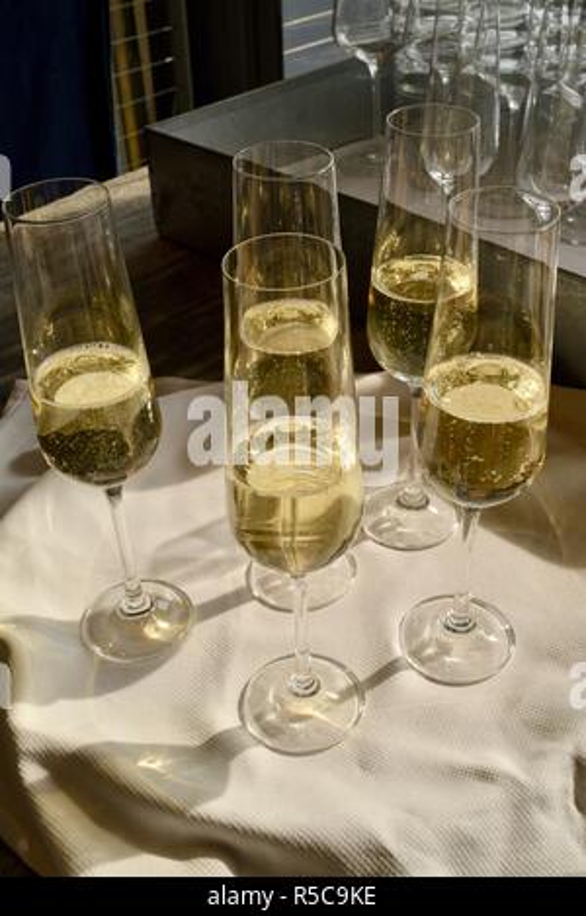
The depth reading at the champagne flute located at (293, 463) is 709 mm.
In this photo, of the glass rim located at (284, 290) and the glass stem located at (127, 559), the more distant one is the glass stem.
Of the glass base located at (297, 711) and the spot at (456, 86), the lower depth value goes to the glass base located at (297, 711).
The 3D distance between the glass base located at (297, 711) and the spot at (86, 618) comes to 126 mm.
